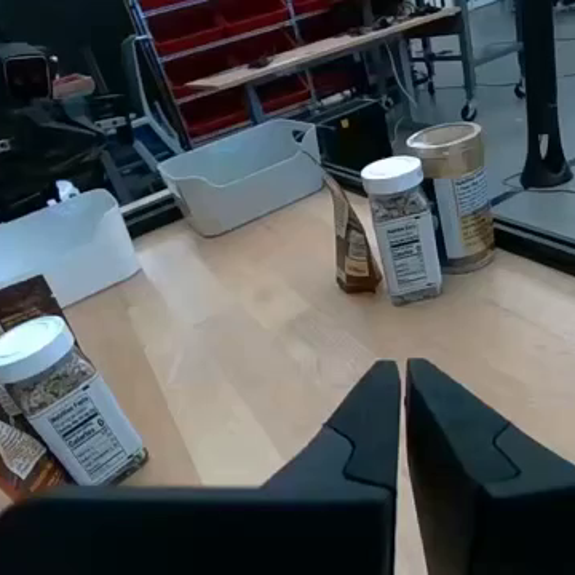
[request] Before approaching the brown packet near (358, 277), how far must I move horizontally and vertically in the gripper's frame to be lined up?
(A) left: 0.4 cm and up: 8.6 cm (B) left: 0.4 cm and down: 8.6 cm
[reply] B
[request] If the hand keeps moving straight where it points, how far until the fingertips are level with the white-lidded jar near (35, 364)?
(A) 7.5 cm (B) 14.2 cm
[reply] B
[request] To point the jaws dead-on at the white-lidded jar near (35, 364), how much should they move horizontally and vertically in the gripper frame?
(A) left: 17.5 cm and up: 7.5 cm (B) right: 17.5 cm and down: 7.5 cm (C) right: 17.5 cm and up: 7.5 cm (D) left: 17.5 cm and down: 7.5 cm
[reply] D
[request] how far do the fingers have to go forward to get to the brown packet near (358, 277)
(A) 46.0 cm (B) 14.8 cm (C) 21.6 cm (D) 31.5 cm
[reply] D
